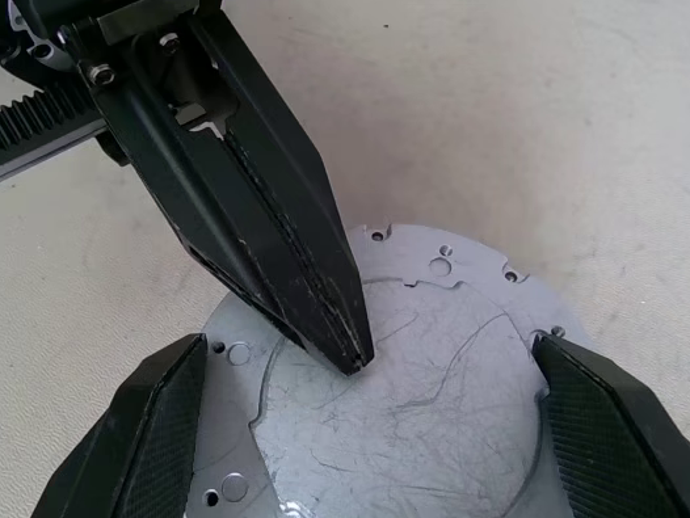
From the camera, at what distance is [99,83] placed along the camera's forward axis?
9.2cm

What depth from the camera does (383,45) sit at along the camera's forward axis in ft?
0.698

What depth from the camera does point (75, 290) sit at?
16.3 centimetres

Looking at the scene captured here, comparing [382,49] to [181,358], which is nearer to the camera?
[181,358]

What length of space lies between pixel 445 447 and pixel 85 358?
0.117 m

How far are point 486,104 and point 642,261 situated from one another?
7.9cm

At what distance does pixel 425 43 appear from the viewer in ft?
0.703

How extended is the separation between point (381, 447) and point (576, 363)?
0.037 meters

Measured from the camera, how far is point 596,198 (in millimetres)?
183

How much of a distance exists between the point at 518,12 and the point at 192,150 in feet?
0.616

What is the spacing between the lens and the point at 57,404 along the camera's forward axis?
147 millimetres

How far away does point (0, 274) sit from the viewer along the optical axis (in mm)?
164

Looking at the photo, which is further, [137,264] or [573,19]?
[573,19]

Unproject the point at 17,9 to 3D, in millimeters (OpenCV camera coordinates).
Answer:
(-55, -42, 84)

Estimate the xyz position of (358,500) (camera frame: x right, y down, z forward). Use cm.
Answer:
(0.2, 4.0, 8.4)

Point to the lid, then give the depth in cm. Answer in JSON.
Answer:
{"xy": [405, 422], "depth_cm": 9.1}

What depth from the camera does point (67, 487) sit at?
2.39 inches

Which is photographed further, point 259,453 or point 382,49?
point 382,49
